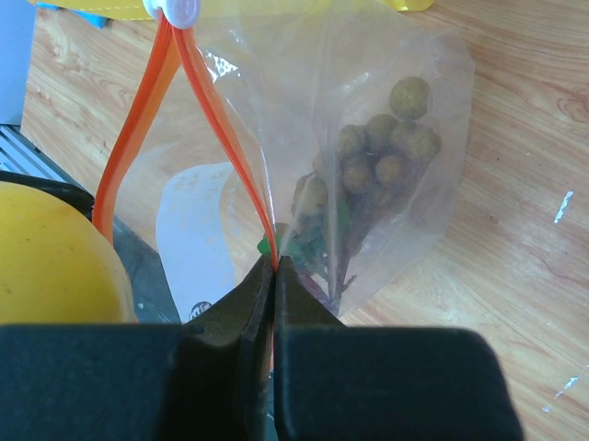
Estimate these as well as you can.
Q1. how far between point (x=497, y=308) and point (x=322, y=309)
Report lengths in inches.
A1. 10.9

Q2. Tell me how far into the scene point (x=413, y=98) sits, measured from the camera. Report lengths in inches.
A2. 11.9

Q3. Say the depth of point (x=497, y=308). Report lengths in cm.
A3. 30.3

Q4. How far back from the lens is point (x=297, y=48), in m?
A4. 0.346

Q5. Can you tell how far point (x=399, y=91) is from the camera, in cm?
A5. 30.7

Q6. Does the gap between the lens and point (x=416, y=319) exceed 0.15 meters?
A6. yep

